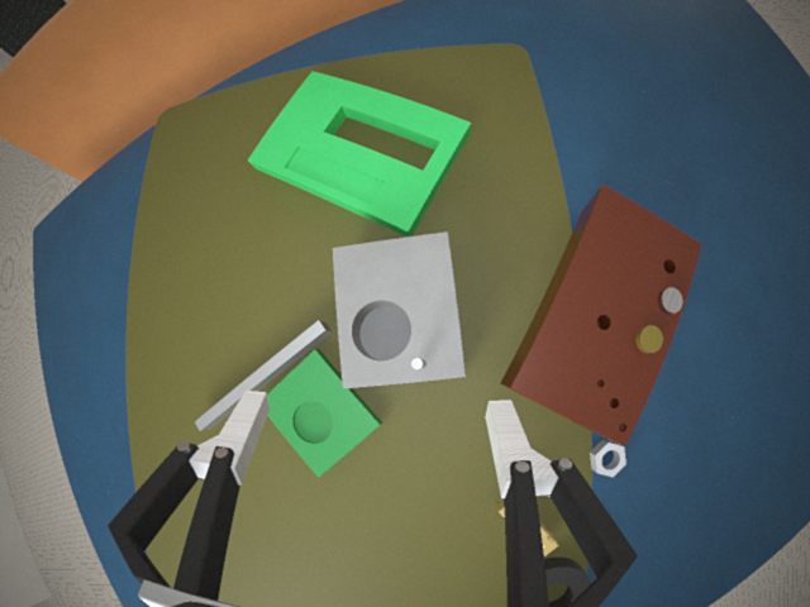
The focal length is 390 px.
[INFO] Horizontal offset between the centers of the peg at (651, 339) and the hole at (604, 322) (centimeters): 3.6
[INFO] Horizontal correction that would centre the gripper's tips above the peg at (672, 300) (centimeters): 19.2
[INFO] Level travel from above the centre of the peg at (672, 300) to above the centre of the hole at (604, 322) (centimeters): 5.4
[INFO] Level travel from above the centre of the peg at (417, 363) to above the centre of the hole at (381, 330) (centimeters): 3.6
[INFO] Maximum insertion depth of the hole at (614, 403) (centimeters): 1.1
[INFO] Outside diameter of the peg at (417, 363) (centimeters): 0.6
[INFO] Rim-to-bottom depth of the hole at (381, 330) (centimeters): 2.5
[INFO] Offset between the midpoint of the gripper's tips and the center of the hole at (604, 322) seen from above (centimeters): 13.8
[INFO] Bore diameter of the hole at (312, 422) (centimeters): 3.4
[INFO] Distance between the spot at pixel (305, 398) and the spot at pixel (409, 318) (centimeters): 11.1
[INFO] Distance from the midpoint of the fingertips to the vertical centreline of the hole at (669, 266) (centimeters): 20.6
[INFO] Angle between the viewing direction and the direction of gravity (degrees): 11
